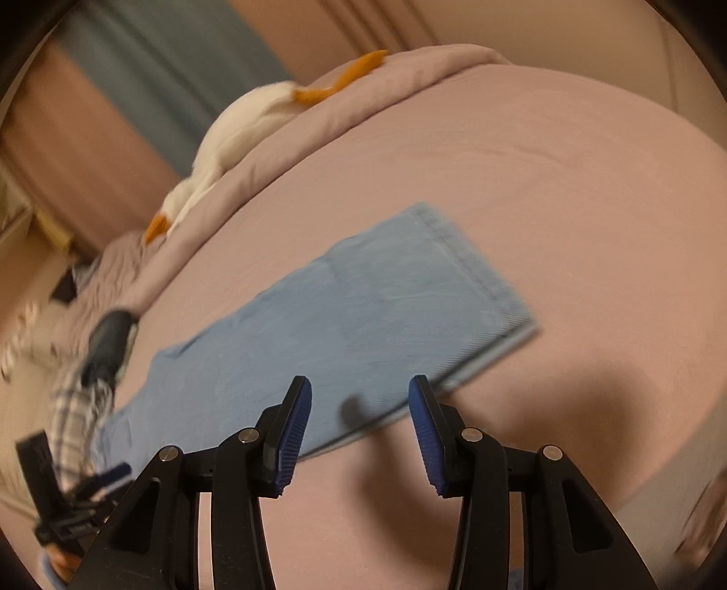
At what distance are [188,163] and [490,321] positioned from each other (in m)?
1.527

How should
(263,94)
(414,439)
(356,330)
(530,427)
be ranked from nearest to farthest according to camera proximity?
(530,427)
(414,439)
(356,330)
(263,94)

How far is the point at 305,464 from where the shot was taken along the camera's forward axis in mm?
152

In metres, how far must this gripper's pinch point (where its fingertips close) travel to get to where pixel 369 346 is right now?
0.041

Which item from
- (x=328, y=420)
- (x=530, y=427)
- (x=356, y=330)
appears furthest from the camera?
(x=356, y=330)

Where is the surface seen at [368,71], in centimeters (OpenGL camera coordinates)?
(1.3, 63.3, -53.9)

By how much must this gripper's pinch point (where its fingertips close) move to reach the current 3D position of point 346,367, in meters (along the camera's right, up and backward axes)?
(-0.011, 0.002, -0.039)

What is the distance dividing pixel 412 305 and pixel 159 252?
0.761 metres

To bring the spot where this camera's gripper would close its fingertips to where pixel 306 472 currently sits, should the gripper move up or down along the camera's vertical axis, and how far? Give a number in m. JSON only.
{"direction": "down", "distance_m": 0.062}

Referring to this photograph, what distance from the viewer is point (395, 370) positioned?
149 millimetres

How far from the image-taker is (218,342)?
0.273m

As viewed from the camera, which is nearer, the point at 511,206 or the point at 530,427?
the point at 530,427

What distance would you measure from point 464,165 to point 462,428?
0.235 m

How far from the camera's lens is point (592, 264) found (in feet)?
0.388

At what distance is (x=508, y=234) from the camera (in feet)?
0.531

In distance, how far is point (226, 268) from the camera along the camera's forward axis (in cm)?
41.1

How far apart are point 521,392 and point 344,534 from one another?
11.7 centimetres

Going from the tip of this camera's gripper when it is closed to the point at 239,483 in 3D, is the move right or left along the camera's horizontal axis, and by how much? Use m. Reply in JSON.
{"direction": "left", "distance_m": 0.032}

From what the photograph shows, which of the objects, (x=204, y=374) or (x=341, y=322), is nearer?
(x=341, y=322)

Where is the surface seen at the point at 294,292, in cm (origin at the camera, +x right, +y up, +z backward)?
(-6.0, 1.7, -24.1)

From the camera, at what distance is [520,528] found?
0.079 meters

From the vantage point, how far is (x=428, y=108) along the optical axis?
361mm

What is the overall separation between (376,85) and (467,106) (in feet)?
0.904

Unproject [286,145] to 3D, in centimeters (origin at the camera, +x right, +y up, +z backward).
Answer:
(-16.3, 35.3, -50.8)

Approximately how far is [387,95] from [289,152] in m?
0.243

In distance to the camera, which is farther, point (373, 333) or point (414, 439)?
point (373, 333)

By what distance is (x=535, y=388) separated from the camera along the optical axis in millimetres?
110
